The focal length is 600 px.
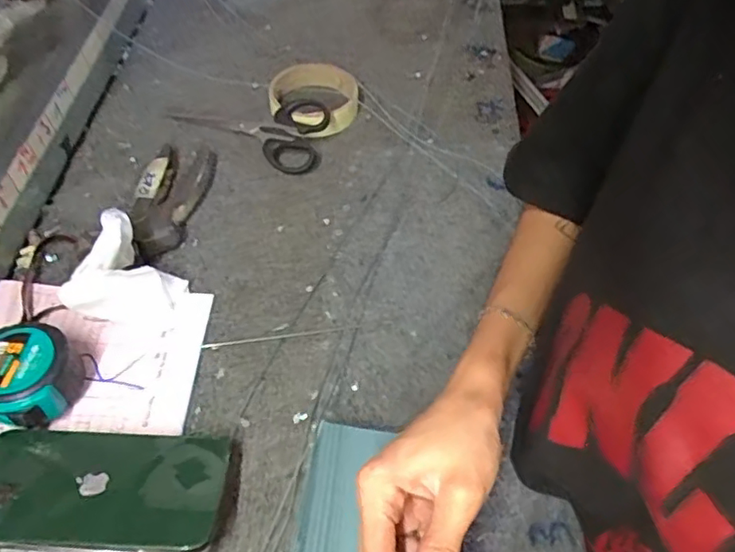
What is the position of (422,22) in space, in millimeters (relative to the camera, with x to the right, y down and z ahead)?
(63, -292, 696)

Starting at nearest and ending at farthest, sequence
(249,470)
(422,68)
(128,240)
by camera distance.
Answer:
1. (249,470)
2. (128,240)
3. (422,68)

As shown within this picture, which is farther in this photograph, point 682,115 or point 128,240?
point 128,240

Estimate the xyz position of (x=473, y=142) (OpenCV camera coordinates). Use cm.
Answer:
(10.0, -12.6, 57.2)

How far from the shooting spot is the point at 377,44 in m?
0.670

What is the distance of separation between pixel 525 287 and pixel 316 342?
0.506 ft

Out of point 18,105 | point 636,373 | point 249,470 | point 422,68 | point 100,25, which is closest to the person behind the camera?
point 636,373

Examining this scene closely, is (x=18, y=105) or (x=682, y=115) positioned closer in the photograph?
(x=682, y=115)

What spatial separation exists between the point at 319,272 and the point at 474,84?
0.960 feet

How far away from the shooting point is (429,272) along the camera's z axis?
1.566 ft

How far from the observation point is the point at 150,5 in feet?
2.331

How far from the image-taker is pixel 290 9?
709mm

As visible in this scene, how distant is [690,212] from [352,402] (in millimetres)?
247

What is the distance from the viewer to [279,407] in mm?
402

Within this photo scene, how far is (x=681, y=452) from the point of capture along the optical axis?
212 mm

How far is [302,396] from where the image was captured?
1.339ft

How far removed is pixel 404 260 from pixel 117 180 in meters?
0.270

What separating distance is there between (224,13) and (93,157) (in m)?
0.262

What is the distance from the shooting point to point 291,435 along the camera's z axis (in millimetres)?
390

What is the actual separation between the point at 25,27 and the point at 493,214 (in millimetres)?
413

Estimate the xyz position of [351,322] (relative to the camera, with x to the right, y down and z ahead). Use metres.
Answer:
(-0.012, 0.035, 0.443)

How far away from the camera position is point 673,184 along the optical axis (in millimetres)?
234

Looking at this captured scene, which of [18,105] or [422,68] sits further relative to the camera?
[422,68]
